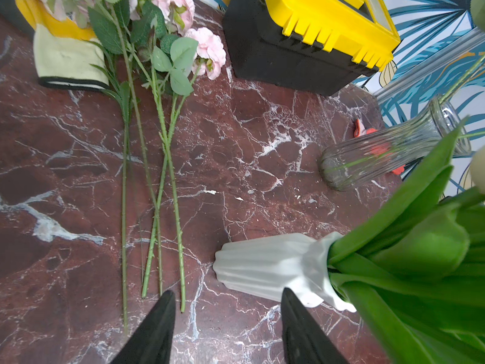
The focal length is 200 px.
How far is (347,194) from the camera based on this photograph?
524mm

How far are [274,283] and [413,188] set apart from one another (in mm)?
125

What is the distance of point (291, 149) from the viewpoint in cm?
45.9

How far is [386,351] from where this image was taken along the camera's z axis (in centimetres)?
10.2

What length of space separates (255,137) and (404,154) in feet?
0.869

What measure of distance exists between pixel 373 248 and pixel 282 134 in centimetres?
34.8

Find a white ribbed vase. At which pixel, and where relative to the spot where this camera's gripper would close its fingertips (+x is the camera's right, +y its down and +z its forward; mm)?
(270,265), offset (32, 21, 94)

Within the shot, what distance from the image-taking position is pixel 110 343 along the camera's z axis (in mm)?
207

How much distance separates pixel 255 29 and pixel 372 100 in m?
0.630

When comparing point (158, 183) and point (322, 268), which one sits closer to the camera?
point (322, 268)

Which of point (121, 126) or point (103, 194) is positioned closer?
point (103, 194)

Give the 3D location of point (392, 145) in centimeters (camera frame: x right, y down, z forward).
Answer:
(26.8, -6.2, 38.8)

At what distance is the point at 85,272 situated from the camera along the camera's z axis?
0.693 ft

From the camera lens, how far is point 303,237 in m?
0.193

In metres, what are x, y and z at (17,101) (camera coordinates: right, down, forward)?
(-0.263, -0.088, 0.217)

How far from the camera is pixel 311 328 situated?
7.1 cm

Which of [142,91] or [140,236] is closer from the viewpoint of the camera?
[140,236]

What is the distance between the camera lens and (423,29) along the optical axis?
0.629m
